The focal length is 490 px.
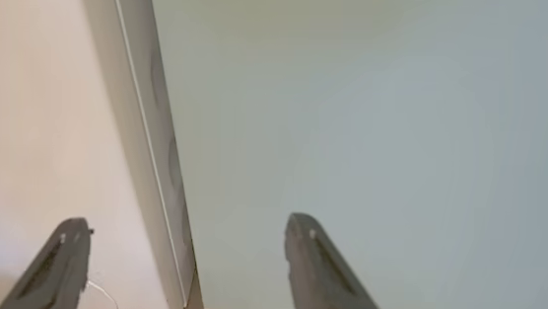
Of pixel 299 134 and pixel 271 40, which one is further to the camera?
pixel 299 134

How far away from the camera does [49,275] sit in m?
0.07

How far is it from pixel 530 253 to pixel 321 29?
0.26 metres

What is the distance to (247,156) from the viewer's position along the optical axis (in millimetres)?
338

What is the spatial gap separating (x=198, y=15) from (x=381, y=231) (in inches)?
8.74

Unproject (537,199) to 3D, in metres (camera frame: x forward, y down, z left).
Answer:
(0.369, 0.032, -0.180)

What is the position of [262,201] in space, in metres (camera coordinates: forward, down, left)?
(0.370, 0.037, 0.010)

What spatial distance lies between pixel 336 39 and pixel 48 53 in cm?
17.3

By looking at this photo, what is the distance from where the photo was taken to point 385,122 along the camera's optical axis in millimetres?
322

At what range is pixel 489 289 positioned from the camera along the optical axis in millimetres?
440

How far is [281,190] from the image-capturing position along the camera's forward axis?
1.184 feet

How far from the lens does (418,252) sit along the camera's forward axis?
407 millimetres

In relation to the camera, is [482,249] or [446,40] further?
[482,249]

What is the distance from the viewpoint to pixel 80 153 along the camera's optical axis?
33.2 centimetres

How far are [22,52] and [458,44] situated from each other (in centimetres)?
25.8

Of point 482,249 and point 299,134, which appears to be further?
point 482,249

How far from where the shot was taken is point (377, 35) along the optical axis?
0.28 meters

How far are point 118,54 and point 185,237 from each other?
0.22 metres

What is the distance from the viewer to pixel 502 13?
0.28 metres

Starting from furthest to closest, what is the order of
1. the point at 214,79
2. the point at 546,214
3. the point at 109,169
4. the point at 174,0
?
the point at 546,214, the point at 109,169, the point at 214,79, the point at 174,0

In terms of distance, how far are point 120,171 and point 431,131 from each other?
0.701 feet

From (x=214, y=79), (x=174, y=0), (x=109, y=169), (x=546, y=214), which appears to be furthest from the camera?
(x=546, y=214)

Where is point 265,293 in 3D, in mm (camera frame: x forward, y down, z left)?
(451, 130, 9)
